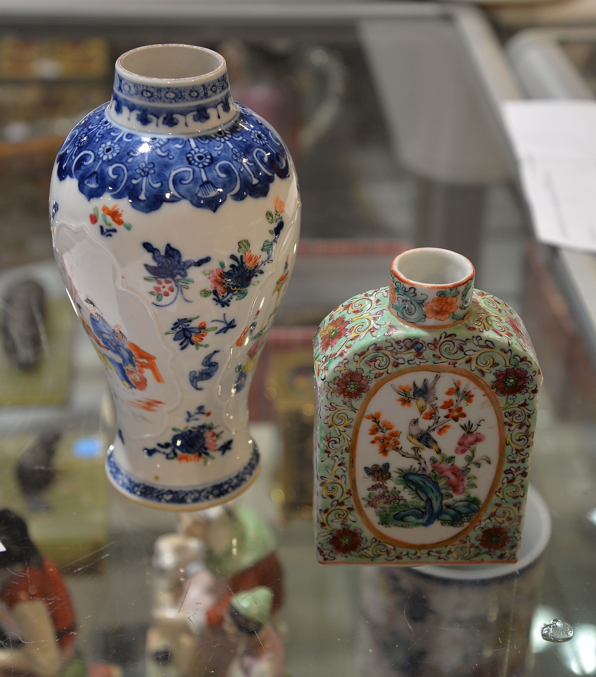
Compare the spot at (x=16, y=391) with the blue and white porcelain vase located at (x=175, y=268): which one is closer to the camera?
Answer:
The blue and white porcelain vase located at (x=175, y=268).
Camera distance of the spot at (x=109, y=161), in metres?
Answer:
~0.542 m.
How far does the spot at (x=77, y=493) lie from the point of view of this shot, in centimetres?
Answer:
~64.9 cm.
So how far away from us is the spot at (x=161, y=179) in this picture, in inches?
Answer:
~21.1 in.
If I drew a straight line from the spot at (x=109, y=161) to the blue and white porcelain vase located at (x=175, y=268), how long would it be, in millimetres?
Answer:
~51 mm.
